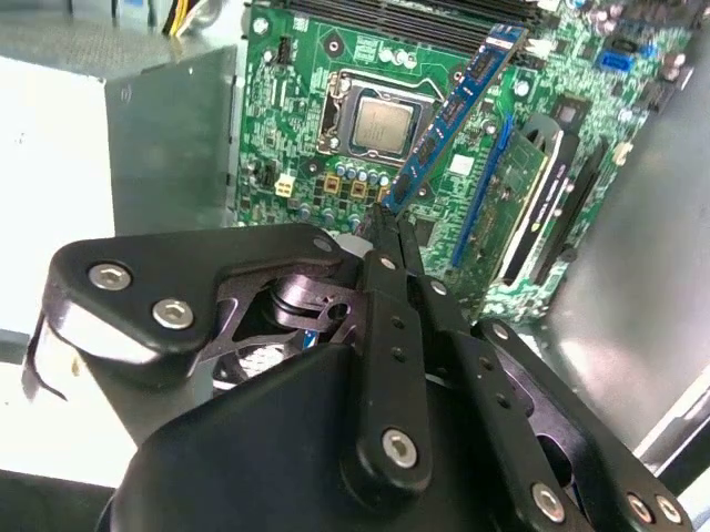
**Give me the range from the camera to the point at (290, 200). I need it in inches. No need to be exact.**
About 12 inches.

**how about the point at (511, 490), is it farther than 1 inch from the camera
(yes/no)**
Yes.

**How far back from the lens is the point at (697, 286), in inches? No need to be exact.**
About 8 inches.

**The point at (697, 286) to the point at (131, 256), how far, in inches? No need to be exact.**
About 10 inches.

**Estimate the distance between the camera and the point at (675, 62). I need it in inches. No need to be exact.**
About 9 inches.

